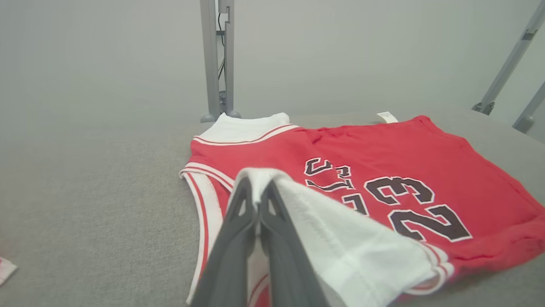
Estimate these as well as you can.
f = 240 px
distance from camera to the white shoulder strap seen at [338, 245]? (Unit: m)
0.107 m
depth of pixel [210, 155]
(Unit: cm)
29.4 cm
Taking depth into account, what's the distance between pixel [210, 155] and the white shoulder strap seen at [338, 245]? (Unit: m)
0.218 m
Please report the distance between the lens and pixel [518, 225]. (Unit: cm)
24.6 cm
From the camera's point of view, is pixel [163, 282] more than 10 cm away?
yes
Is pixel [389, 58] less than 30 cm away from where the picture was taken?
no
